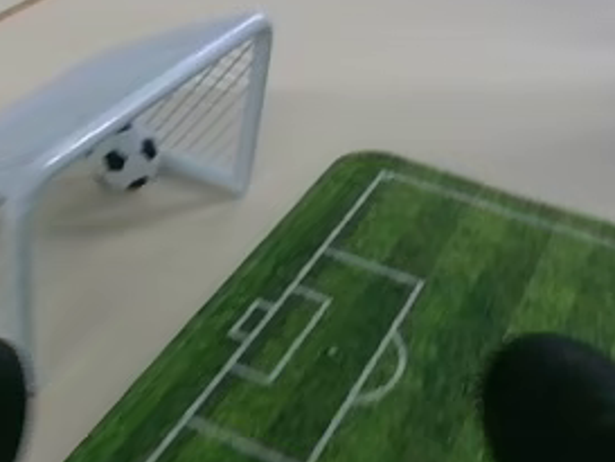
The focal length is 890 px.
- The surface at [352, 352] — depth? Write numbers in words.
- twenty-three centimetres
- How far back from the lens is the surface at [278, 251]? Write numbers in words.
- twenty-seven centimetres
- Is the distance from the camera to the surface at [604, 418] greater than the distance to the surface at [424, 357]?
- no
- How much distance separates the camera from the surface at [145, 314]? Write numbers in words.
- twenty-four centimetres
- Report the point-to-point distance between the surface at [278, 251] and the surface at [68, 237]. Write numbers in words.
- six centimetres
